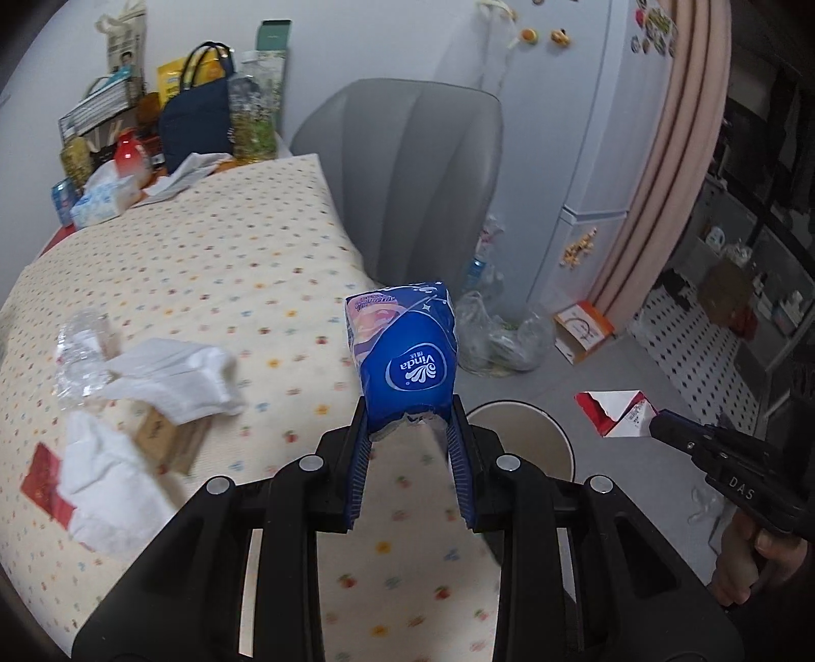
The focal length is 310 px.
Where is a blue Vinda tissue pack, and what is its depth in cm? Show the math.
Pixel: (400, 329)
Edges: (355, 363), (456, 347)
Size in the image = sqrt((456 - 355)^2 + (363 - 347)^2) = 102 px
Actual size: about 3.9 cm
Distance from the camera = focal length * actual size / size in the image = 310 * 3.9 / 102 = 11.9 cm
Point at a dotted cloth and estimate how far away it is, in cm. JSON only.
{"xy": [250, 265], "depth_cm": 26.7}
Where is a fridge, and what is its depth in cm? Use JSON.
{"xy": [581, 100], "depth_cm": 60.1}
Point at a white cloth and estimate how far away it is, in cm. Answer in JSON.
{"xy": [173, 376], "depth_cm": 13.6}
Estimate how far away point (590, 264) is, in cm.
106.9
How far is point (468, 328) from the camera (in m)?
1.016
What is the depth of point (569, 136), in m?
0.700
